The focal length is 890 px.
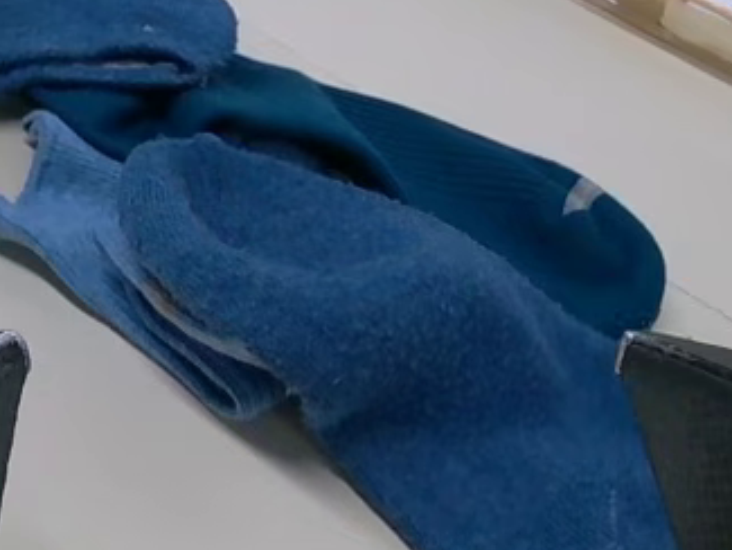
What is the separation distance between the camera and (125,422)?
17.4 centimetres

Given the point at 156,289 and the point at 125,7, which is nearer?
the point at 156,289

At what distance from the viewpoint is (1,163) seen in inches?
8.70

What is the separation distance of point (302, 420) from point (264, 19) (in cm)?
17.9

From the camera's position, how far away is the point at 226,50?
25.1 cm

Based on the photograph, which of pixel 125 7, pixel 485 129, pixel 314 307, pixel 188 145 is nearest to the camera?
pixel 314 307

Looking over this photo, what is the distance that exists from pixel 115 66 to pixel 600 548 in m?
0.173

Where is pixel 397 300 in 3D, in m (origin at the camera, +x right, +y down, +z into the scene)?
(0.006, 0.005, 0.173)

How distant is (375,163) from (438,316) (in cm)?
6.7

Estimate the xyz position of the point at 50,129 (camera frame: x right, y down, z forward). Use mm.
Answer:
(-81, -37, 218)

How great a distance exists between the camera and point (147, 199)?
0.569 ft

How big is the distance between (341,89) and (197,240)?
0.132 metres

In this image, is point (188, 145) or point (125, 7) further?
point (125, 7)

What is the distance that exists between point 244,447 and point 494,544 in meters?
0.053

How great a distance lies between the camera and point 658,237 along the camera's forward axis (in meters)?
0.293

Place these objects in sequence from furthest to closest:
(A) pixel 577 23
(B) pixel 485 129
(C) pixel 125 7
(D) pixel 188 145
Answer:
1. (A) pixel 577 23
2. (B) pixel 485 129
3. (C) pixel 125 7
4. (D) pixel 188 145

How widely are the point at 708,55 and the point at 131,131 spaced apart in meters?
0.297

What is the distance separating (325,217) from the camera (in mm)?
201

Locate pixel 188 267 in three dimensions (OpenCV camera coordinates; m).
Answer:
(-0.034, -0.001, 0.164)

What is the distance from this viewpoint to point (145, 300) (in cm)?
19.1

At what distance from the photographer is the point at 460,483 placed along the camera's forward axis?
0.604 ft

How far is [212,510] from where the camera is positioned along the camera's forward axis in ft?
0.546

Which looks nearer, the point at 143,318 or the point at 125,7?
the point at 143,318
